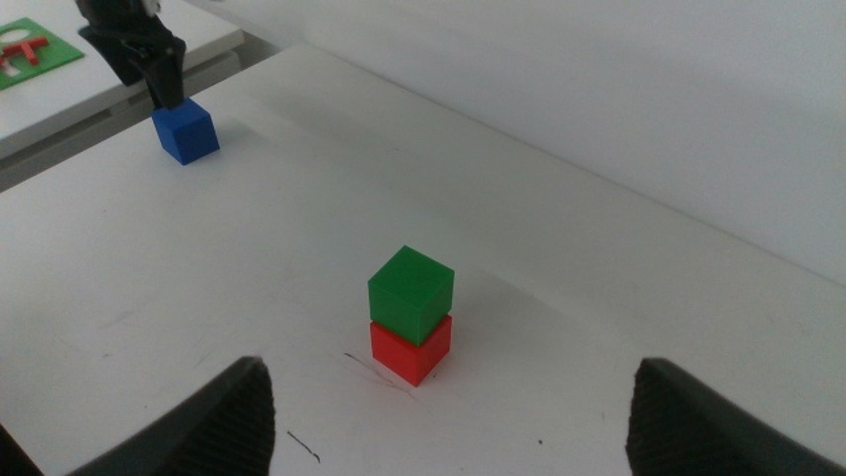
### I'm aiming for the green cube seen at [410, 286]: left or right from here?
Left

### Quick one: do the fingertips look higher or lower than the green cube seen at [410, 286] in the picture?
Lower

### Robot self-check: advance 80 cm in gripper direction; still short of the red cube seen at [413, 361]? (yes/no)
No

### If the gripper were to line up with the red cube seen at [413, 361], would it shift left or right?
Left

